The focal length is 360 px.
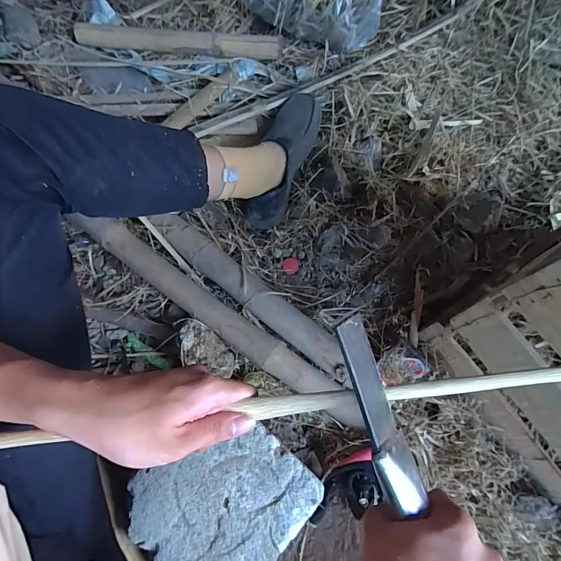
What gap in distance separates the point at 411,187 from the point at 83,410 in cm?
67.9

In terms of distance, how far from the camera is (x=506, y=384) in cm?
27.5

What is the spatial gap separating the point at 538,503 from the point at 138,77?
102.9cm

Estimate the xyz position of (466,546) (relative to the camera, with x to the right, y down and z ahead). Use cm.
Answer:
(11.8, 17.0, 23.3)

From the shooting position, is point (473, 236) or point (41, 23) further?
point (41, 23)

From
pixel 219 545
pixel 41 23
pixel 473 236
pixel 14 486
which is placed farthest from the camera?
pixel 41 23

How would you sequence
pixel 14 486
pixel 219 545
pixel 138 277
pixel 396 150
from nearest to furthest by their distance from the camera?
pixel 14 486 < pixel 219 545 < pixel 138 277 < pixel 396 150

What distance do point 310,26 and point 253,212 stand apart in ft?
1.44

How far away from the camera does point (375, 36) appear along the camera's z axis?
80.3 centimetres

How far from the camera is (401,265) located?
2.203ft

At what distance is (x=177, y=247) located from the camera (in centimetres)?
61.6

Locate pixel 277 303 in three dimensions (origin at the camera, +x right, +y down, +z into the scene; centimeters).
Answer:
(-0.6, 3.7, 57.7)

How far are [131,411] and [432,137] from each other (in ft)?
2.45

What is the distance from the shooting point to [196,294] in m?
0.59

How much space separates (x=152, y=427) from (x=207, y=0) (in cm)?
90.5

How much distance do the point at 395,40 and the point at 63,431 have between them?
923 millimetres

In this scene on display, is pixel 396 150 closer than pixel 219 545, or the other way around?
pixel 219 545

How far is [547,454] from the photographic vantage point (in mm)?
475

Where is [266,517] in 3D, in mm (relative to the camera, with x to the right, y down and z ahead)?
(-18, 283, 431)

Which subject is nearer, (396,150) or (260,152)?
(260,152)

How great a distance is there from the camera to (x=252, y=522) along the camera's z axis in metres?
0.43

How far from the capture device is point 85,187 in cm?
42.9

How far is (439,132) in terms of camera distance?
2.448 ft
